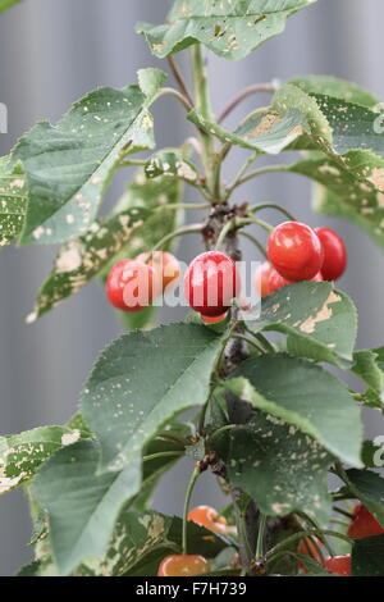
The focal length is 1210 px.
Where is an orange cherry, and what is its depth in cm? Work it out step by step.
Position in the image: (183, 565)
Edge pixels: (159, 566), (209, 565)
Size in the image = √((209 − 159)² + (566 − 565)²) = 50 px
Physical size ≈ 1.7 cm
Distance = focal length × physical size ÷ size in the image = 1210 × 1.7 ÷ 50 = 41.1 cm
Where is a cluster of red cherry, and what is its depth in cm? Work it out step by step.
Position in the image: (224, 276)
Edge pixels: (106, 293), (344, 250)
Size in the image = √((344 − 106)² + (293 − 250)²) = 242 px
Physical size ≈ 8.8 cm
Distance = focal length × physical size ÷ size in the image = 1210 × 8.8 ÷ 242 = 44.0 cm
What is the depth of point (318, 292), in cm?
39.8
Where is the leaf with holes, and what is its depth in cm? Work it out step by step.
Position in the image: (80, 160)
Edge pixels: (21, 241), (151, 69)
Size in the image = √((151 − 21)² + (241 − 69)²) = 216 px
Physical size ≈ 6.9 cm
Distance = focal length × physical size ÷ size in the image = 1210 × 6.9 ÷ 216 = 38.7 cm
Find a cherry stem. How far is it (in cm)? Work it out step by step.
Position in the image: (187, 506)
Edge pixels: (183, 553), (196, 465)
Size in the image = √((196 − 183)² + (553 − 465)²) = 89 px
Physical size ≈ 3.2 cm
Distance = focal length × physical size ÷ size in the image = 1210 × 3.2 ÷ 89 = 43.5 cm
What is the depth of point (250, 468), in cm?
39.9
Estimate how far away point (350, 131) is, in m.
0.44
